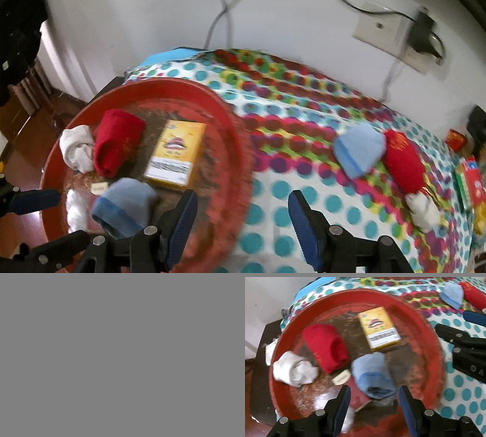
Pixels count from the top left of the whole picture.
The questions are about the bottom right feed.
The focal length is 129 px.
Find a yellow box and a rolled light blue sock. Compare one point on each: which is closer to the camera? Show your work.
Yellow box: at (379, 330), depth ~ 21.6 cm
Rolled light blue sock: at (372, 376), depth ~ 16.3 cm
Compare the depths: 16.3 < 21.6
Closer: rolled light blue sock
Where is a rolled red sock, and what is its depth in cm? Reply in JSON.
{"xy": [326, 347], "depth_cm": 17.8}
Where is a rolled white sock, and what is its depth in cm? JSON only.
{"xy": [293, 370], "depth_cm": 18.1}
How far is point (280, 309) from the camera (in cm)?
44.1
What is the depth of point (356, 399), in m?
0.171
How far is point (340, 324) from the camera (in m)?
0.264
